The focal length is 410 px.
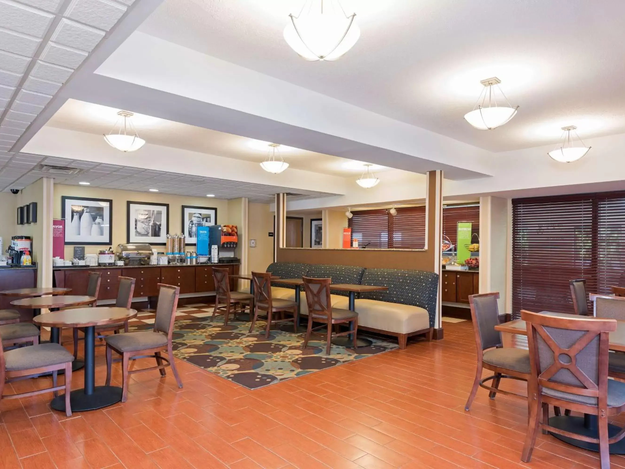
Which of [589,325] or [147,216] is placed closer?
[589,325]

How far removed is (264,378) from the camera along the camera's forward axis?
4.13 meters

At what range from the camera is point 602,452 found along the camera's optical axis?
246cm

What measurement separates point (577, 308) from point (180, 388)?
447 centimetres

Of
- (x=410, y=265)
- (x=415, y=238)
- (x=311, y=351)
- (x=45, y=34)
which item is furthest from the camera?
(x=415, y=238)

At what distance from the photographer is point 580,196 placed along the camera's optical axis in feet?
22.8

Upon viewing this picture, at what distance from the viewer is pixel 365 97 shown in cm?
420

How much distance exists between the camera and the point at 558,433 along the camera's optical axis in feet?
8.44

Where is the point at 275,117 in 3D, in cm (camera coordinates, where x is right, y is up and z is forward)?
(-34, 107, 372)

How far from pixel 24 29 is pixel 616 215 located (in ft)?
26.0

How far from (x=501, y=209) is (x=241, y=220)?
572cm

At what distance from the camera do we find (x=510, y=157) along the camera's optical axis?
657 centimetres

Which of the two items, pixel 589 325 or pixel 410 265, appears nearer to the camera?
pixel 589 325

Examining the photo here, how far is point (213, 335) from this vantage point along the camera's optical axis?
6018 millimetres

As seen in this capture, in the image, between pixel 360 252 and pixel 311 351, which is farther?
pixel 360 252

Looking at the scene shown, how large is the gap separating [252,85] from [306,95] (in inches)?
25.1

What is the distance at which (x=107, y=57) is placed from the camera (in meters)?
2.51

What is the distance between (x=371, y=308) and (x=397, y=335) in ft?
1.84

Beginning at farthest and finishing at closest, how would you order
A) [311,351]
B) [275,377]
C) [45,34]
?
[311,351], [275,377], [45,34]

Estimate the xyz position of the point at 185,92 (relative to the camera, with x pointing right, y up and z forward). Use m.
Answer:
(-0.99, 1.11, 3.14)

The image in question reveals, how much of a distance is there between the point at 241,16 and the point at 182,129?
9.00 ft

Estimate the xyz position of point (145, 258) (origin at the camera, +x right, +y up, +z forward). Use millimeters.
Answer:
(-3536, -510, 8508)

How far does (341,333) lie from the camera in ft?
18.2
